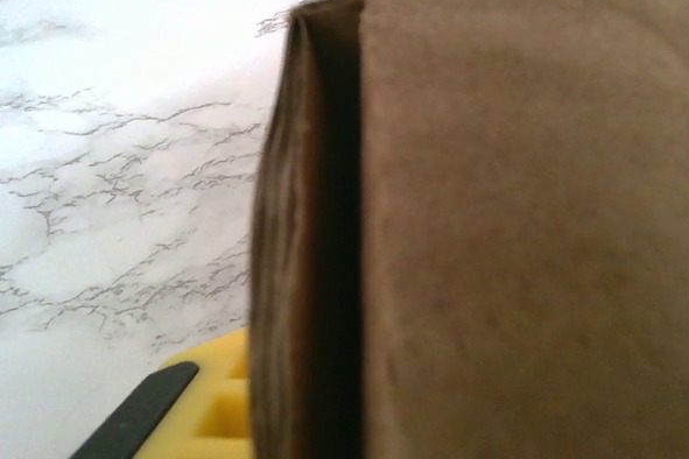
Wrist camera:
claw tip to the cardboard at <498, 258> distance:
5.1 cm
